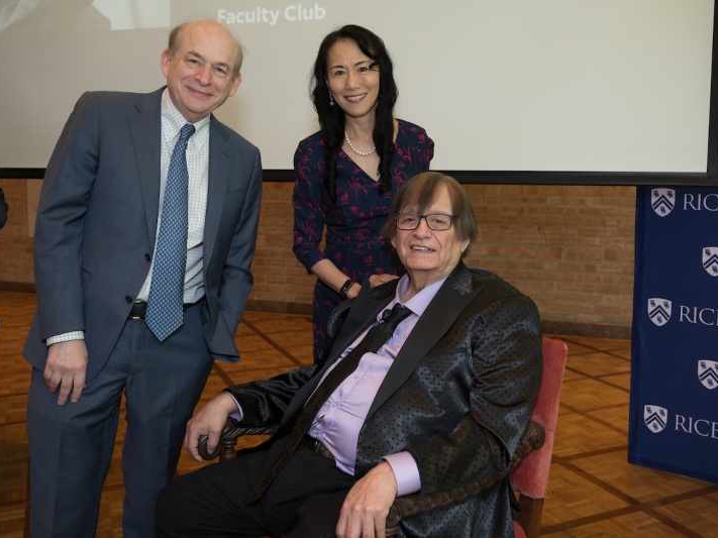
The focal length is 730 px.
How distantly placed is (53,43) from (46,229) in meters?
2.33

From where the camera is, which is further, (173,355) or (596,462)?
(596,462)

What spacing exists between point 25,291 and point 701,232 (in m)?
7.54

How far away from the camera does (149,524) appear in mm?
2152

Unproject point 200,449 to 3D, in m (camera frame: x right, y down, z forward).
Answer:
(-0.44, 0.50, 2.01)

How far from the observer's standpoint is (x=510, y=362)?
177 cm

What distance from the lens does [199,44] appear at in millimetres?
1927

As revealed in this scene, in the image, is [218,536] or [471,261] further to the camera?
[471,261]

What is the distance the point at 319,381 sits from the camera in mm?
2073

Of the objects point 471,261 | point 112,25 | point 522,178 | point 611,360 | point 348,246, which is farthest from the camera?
point 471,261

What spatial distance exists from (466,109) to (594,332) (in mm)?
3925

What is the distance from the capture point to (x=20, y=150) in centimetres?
384

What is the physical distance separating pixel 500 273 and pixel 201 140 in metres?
5.09

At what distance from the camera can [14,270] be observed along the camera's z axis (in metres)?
8.47

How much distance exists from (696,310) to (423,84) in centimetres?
162

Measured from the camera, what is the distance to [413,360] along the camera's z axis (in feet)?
5.94

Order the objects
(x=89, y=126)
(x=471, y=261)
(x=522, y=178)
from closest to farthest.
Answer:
1. (x=89, y=126)
2. (x=522, y=178)
3. (x=471, y=261)

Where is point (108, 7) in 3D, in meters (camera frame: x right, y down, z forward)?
(-1.26, -1.31, 3.64)

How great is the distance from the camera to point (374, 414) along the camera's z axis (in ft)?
5.84

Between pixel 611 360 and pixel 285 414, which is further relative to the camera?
pixel 611 360

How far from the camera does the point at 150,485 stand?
2.12 m

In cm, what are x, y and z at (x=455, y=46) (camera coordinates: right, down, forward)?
(42, -96, 313)

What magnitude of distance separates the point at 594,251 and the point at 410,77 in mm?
3783
